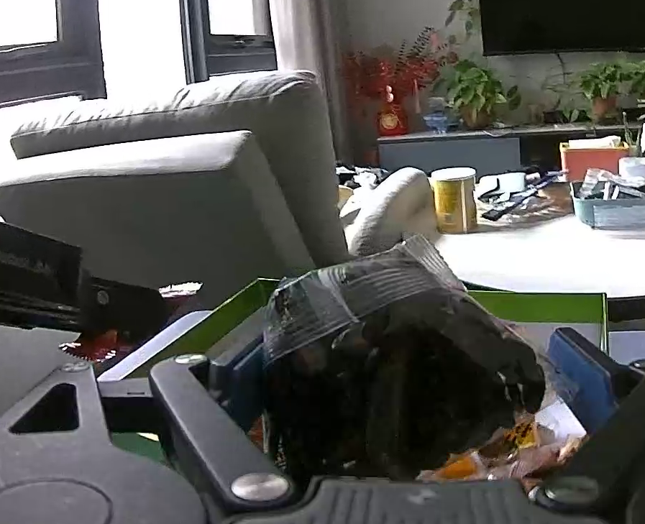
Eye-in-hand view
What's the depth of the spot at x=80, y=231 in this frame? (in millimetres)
Its depth is about 782 millimetres.
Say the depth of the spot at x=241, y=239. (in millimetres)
Its depth is about 682 millimetres.
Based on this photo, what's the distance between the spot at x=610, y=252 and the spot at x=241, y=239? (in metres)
Estimated: 0.575 metres.
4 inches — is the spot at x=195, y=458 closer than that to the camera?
Yes.
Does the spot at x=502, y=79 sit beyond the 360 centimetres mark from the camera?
No.
